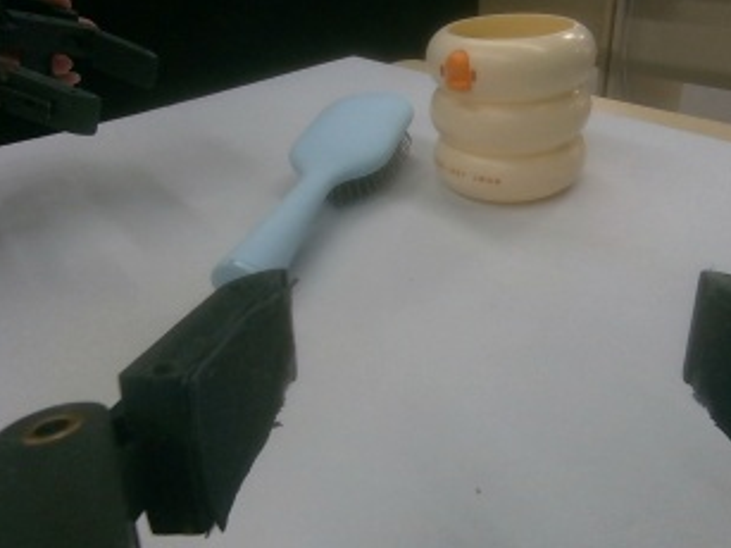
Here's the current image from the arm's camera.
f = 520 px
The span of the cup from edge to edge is 9.7 centimetres.
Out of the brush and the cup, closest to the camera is the cup.
